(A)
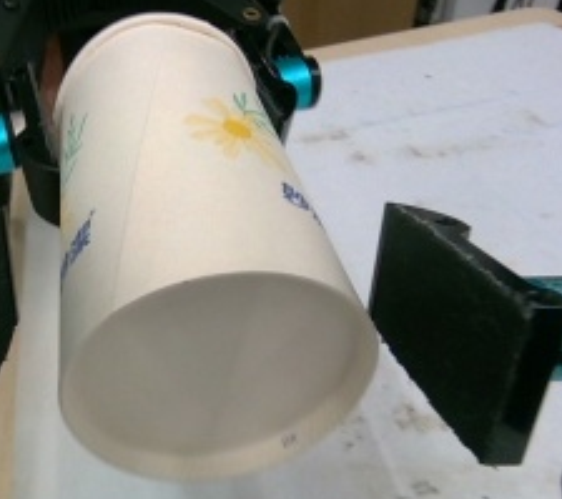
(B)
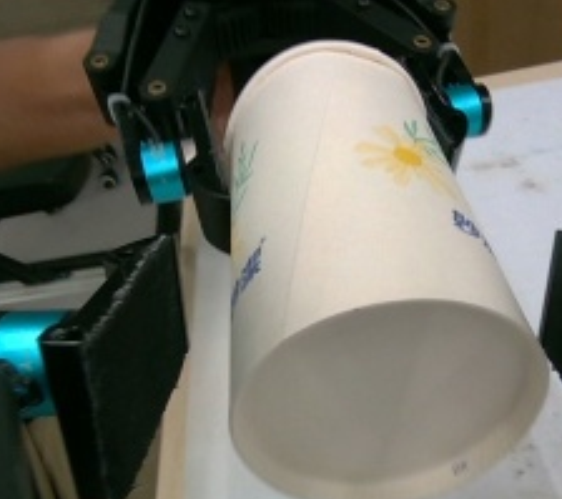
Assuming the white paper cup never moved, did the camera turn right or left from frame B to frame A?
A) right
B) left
A
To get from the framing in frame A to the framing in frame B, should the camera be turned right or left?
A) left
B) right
A
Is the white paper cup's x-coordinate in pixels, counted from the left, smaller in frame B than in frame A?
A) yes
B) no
B
